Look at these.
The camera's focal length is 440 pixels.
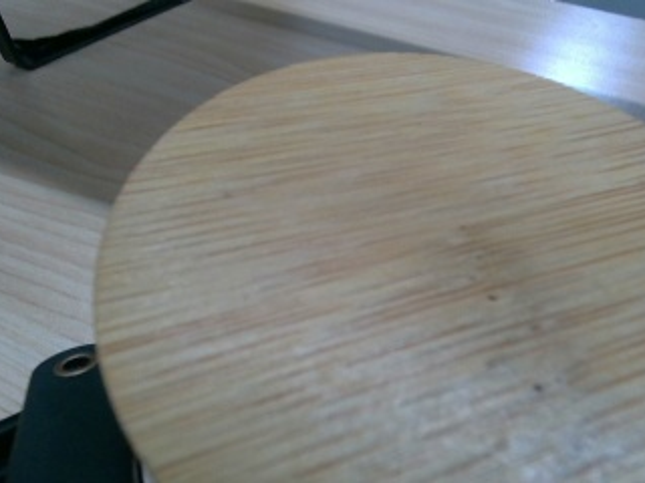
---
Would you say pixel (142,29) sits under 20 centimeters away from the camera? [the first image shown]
Nope.
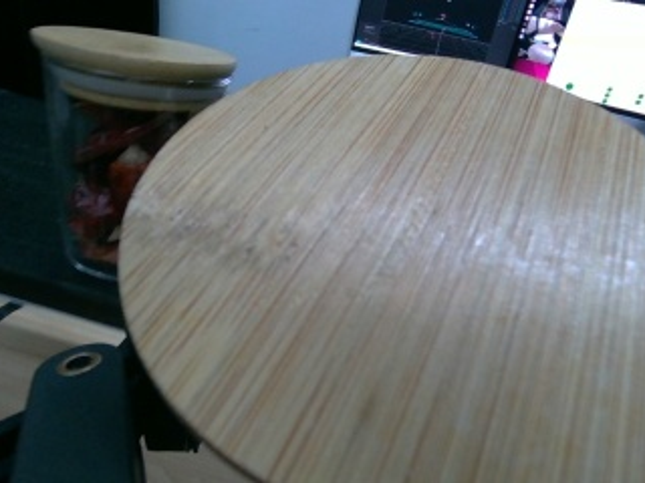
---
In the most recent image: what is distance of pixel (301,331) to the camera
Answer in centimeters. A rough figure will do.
About 6 centimeters.
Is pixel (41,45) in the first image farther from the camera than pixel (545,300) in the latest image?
Yep.
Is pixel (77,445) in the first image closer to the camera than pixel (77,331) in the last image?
Yep.
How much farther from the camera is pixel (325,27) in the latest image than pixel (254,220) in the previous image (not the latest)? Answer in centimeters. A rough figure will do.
174 centimeters.
